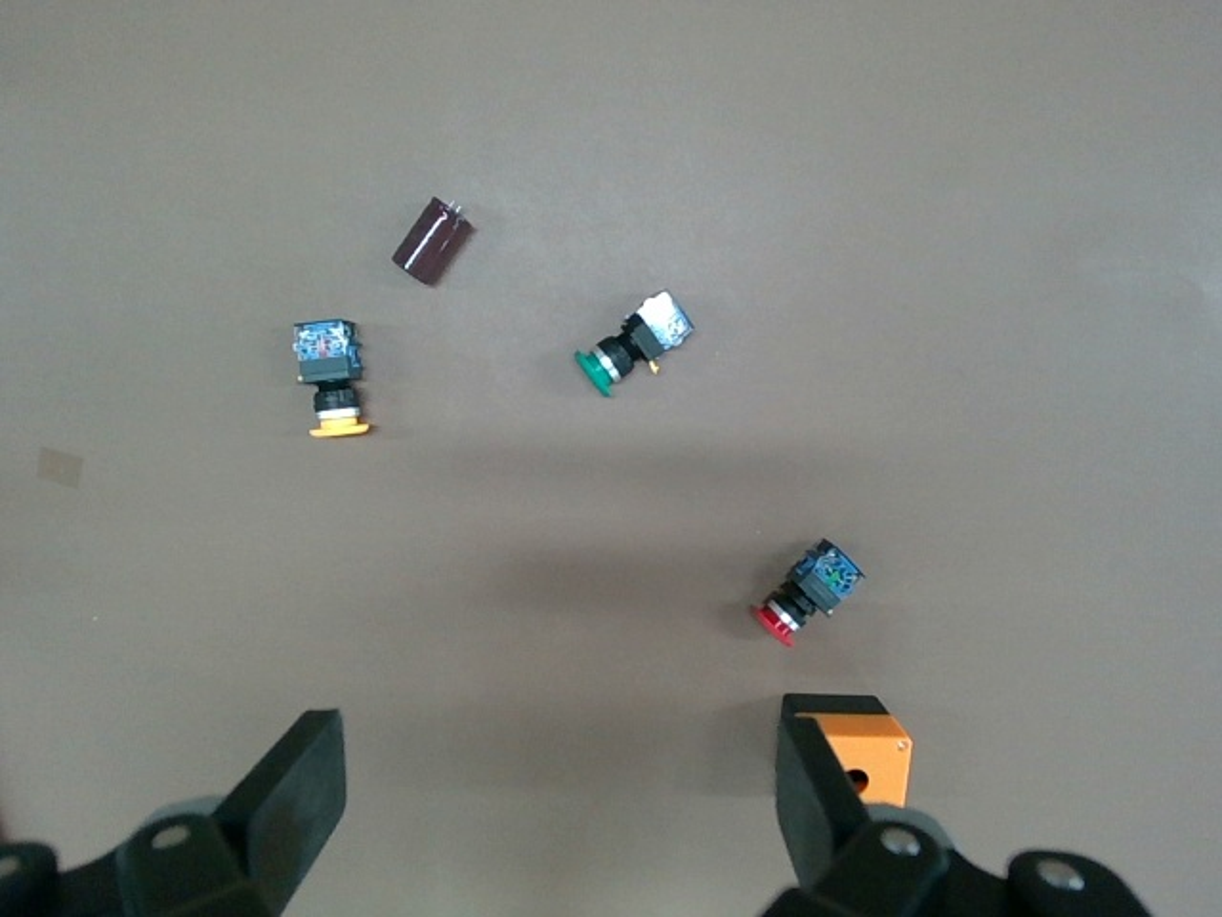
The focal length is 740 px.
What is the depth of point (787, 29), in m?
0.492
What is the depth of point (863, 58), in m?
0.497
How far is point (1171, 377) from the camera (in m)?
0.542
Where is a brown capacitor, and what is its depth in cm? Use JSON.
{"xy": [440, 234], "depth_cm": 48.6}
